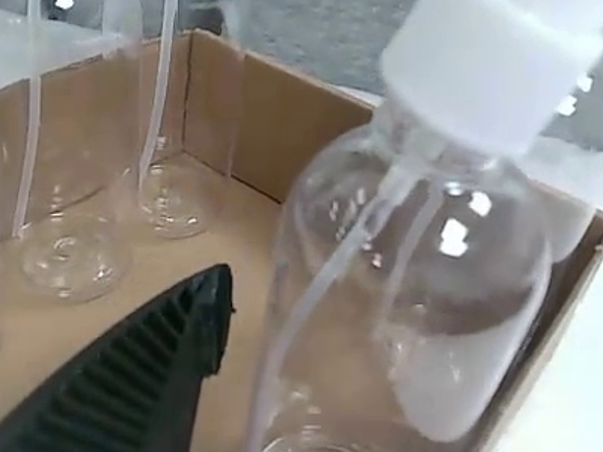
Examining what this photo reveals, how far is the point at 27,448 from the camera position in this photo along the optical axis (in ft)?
0.296

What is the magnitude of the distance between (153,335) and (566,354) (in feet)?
0.481

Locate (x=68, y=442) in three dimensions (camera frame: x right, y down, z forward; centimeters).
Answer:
(-3.2, 3.0, 9.4)

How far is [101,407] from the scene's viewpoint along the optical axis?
10.1 cm

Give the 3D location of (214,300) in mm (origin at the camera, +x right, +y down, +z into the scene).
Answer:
(-16, 13, 123)

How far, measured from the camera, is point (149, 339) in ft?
0.365

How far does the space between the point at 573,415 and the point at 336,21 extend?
7.47 inches

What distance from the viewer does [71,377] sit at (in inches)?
4.00

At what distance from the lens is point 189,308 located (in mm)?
121

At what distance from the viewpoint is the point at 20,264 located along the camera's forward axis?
21.0 centimetres

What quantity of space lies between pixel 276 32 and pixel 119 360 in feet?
0.774

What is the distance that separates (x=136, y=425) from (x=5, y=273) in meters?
0.126

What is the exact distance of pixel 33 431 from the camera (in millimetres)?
92

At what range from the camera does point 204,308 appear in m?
0.122

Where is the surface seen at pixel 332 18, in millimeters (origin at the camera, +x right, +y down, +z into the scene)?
(14, -93, 302)

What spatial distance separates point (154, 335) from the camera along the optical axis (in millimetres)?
113

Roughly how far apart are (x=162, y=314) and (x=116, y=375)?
0.046 ft
